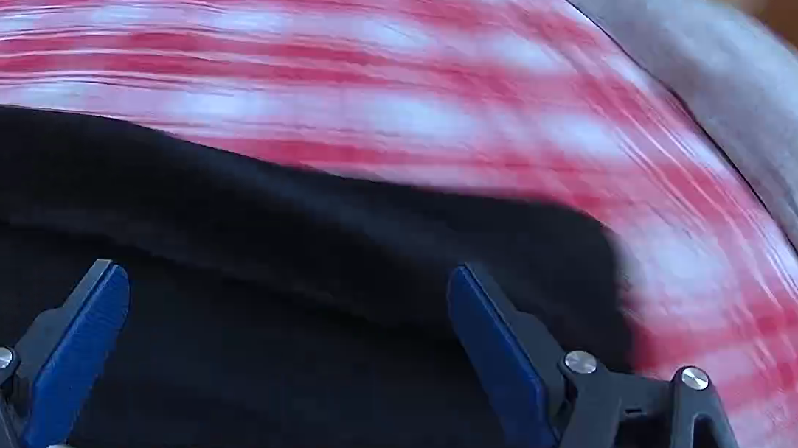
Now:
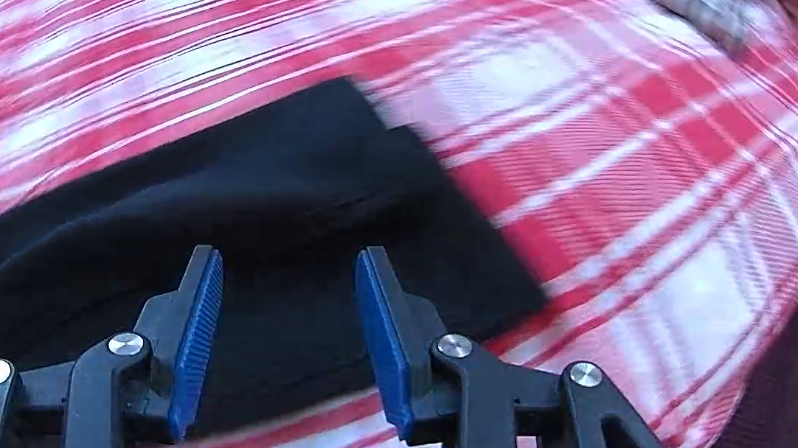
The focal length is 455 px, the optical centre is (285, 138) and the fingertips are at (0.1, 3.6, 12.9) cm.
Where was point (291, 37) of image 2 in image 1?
[501, 129]
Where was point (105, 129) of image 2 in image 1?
[313, 142]
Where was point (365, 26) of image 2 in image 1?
[567, 151]
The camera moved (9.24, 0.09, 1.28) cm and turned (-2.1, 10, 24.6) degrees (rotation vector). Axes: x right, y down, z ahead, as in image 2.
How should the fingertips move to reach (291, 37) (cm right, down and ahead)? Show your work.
In image 1: (501, 129)
Lens distortion: too large to triangulate
Depth ~ 36.3 cm
Right of the camera ~ 0.5 cm
Down from the camera ~ -8.3 cm
From the fingertips = (right, down, depth) - fingertips = (0.5, -8.3, 36.3) - (0.1, 3.6, 12.9) = (0.4, -11.9, 23.4) cm
Between the fingers? no
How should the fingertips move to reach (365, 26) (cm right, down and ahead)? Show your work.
In image 1: (567, 151)
Lens distortion: too large to triangulate
Depth ~ 34.3 cm
Right of the camera ~ 6.2 cm
Down from the camera ~ -8.7 cm
From the fingertips = (right, down, depth) - fingertips = (6.2, -8.7, 34.3) - (0.1, 3.6, 12.9) = (6.1, -12.3, 21.4) cm
Between the fingers? no
